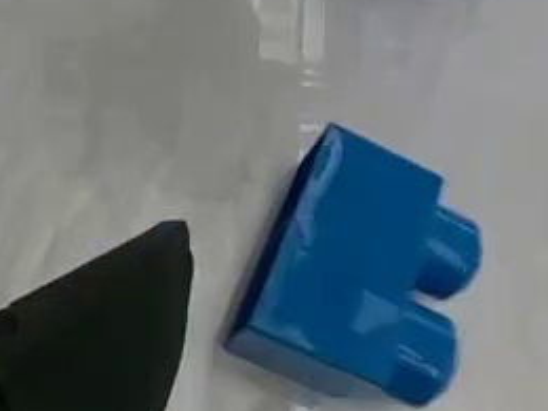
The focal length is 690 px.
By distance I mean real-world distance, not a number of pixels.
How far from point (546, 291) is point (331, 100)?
99 millimetres

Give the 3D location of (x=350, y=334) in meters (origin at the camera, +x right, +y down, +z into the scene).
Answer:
(0.020, 0.032, 0.172)

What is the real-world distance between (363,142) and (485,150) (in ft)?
0.242

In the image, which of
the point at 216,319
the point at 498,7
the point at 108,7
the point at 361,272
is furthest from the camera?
the point at 498,7

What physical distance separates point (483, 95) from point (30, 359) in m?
0.219

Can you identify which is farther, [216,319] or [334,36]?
[334,36]

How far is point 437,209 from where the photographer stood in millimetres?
194

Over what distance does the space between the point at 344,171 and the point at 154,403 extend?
10.5 centimetres

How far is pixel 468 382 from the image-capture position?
212 millimetres

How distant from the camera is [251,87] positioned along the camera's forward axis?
22.9 centimetres

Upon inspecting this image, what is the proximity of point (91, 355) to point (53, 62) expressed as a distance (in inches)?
6.16

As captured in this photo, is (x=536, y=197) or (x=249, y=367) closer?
(x=249, y=367)

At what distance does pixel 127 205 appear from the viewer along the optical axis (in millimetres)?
204

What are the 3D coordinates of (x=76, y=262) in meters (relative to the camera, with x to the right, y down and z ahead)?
(-0.053, 0.015, 0.195)

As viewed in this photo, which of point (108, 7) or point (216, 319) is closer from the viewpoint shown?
point (216, 319)

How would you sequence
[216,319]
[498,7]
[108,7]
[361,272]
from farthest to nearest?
[498,7]
[108,7]
[216,319]
[361,272]

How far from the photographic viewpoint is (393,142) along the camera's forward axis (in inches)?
9.26

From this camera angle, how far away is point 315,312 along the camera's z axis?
6.75 inches

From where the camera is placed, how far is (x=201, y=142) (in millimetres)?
217

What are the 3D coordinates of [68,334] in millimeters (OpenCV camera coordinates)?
(-20, 13, 73)

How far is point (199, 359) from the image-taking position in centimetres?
19.4

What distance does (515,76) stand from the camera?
0.857 ft
